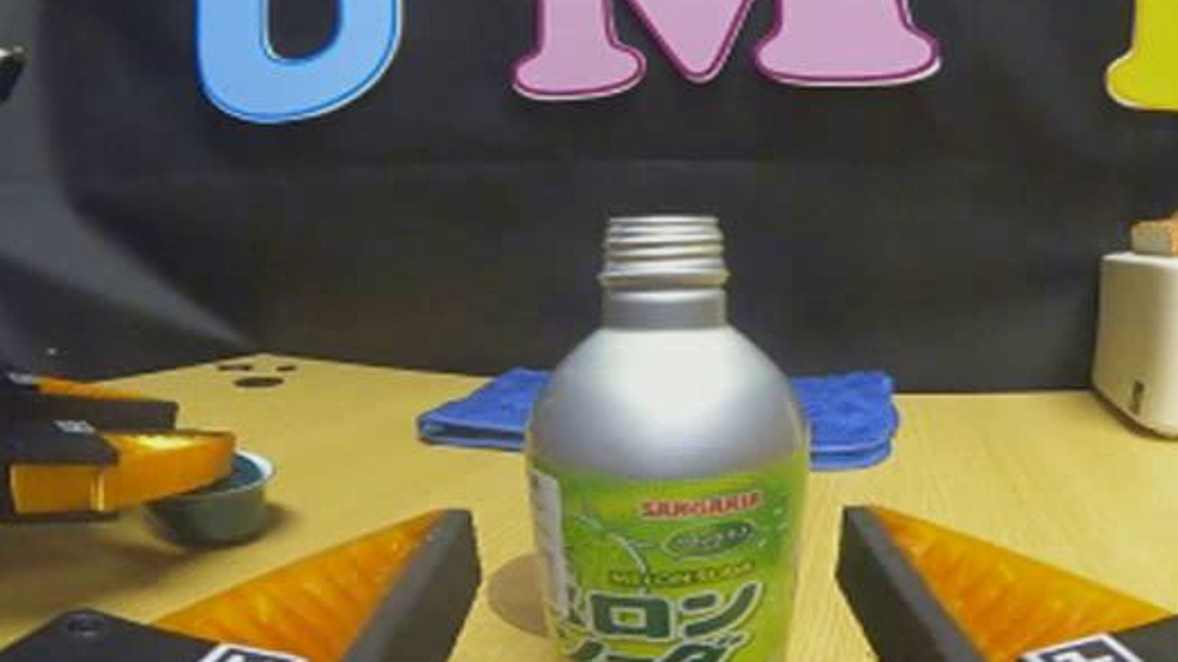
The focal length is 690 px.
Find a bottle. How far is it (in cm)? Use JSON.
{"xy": [661, 428], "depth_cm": 14.7}
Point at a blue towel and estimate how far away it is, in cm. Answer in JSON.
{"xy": [853, 401], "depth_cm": 50.3}
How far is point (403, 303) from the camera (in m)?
0.65
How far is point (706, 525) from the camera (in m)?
0.14
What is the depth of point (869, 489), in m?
0.37
